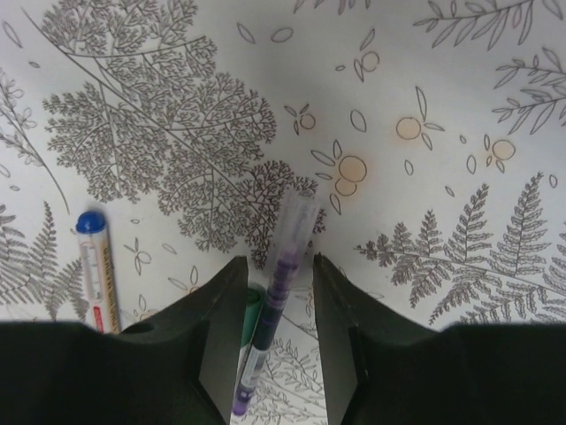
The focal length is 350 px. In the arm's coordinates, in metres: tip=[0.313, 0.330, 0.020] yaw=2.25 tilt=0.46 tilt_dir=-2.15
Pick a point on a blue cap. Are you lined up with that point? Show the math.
Blue cap: pixel (90, 222)
Where the gripper would land: (281, 257)
Gap right in the picture: about -0.083 m
Gap up in the picture: about 0.015 m
Picture right, in the arm's axes = (cos(yaw), sin(yaw)) = (cos(2.25), sin(2.25)) = (-0.628, 0.778)
Picture up, in the arm's axes = (-sin(yaw), cos(yaw)) = (-0.778, -0.628)
Move = gap right * picture right + gap up * picture up = -0.083 * (-0.628, 0.778) + 0.015 * (-0.778, -0.628) = (0.040, -0.074) m
Goal = tip + move = (0.313, 0.330) + (0.040, -0.074) = (0.353, 0.256) m
Distance to move = sqrt(0.040^2 + (-0.074)^2) = 0.084 m
Lined up (within 0.02 m)? 0.084 >= 0.02, so no
